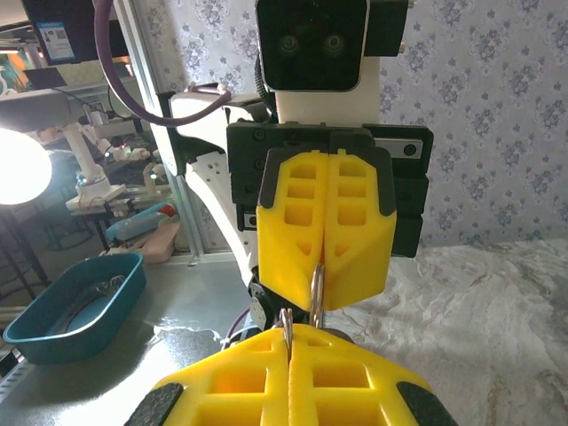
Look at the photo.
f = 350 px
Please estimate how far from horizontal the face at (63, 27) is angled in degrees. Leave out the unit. 85
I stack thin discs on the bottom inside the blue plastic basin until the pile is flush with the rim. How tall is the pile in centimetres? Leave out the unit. 6
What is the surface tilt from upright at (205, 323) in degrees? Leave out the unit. 90
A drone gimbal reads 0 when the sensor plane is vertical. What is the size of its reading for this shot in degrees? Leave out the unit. 25
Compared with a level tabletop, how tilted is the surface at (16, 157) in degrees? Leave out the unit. 64
